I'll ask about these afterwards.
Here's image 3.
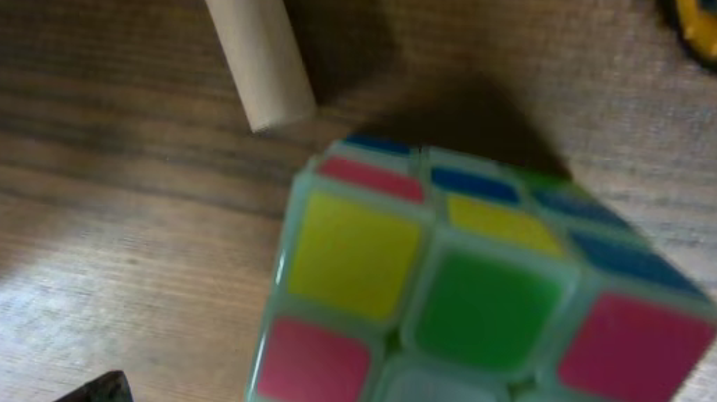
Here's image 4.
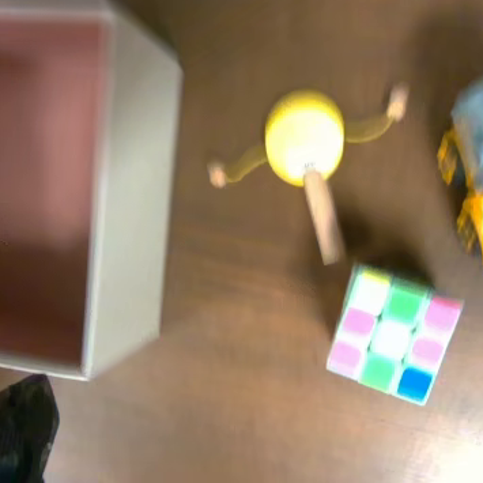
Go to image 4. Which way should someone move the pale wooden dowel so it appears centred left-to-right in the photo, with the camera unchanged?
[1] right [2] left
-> 2
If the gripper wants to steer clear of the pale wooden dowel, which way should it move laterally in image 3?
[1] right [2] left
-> 1
